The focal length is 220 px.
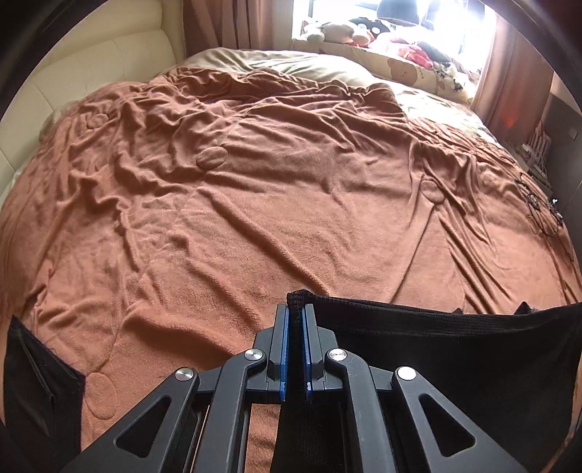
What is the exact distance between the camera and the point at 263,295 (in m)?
0.210

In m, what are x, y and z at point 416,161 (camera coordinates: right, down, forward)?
(0.240, -0.178, 0.357)

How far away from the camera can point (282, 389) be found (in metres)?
0.063

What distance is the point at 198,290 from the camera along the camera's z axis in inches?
8.16

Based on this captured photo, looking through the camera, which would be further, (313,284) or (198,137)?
(198,137)

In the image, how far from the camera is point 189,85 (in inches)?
18.01

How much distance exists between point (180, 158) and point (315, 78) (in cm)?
49.1

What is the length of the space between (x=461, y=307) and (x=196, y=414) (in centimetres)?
28.3

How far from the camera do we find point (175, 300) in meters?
0.198

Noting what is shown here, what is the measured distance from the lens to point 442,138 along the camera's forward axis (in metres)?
0.455

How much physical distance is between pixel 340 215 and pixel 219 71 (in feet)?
1.975

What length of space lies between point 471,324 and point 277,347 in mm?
137

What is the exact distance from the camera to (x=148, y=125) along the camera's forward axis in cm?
32.9

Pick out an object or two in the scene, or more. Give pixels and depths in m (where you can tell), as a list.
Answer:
- brown blanket (254, 203): 0.287 m
- cream padded headboard (91, 73)
- black garment (454, 342): 0.114 m

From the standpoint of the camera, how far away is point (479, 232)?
28.8 centimetres

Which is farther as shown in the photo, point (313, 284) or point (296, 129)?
point (296, 129)

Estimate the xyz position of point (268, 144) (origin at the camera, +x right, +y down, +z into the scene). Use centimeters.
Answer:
(-3.9, -18.1, 34.0)

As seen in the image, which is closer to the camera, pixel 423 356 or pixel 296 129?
pixel 423 356
